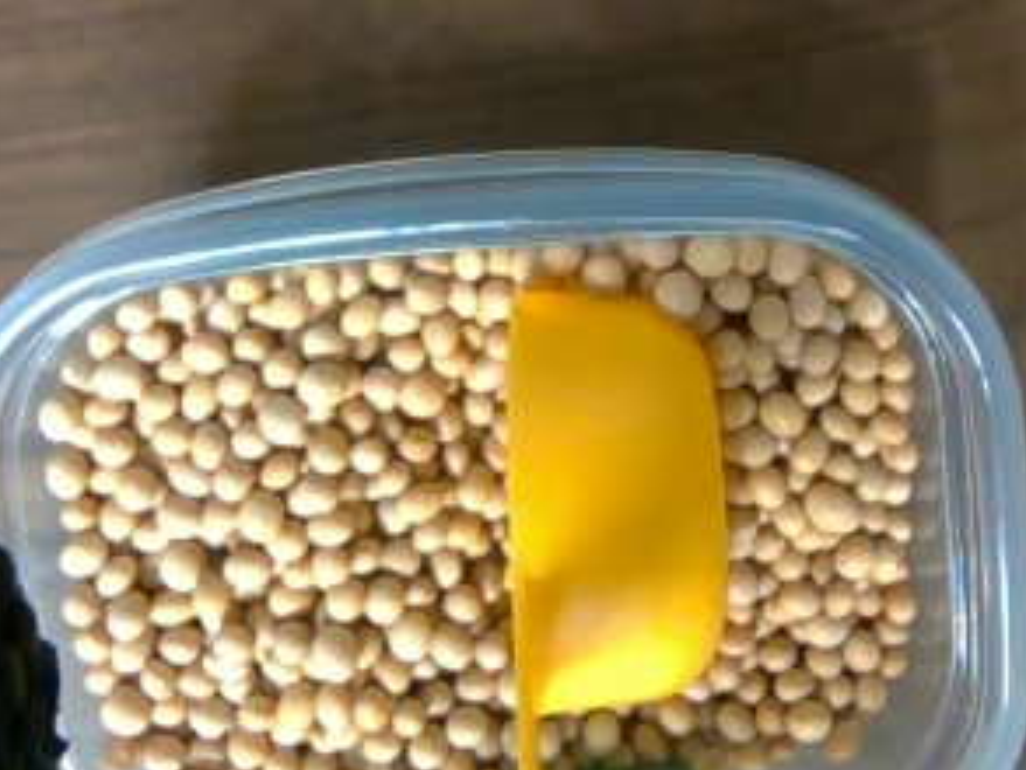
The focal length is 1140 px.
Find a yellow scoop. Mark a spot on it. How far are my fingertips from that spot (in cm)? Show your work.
Where the fingertips would meet: pixel (575, 645), depth ≈ 9.5 cm
Yellow scoop: pixel (614, 425), depth ≈ 16.6 cm
Ahead = object depth - fingertip depth = 16.6 - 9.5 = 7.1 cm
Right of the fingertips ≈ 0.6 cm
Down from the fingertips ≈ -0.6 cm
Distance = sqrt(ahead^2 + right^2 + down^2) = sqrt(7.1^2 + 0.6^2 + (-0.6)^2) = 7.2 cm
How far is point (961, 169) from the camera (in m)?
0.228
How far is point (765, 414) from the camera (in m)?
0.178
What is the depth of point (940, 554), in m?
0.179
